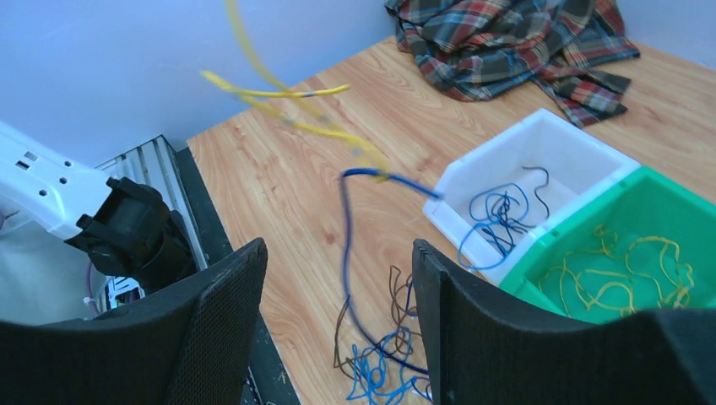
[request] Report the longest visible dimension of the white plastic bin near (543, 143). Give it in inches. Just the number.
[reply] 7.3
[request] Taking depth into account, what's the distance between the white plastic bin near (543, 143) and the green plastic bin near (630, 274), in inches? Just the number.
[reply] 6.7
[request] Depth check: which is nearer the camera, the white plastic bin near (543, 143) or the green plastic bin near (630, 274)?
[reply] green plastic bin
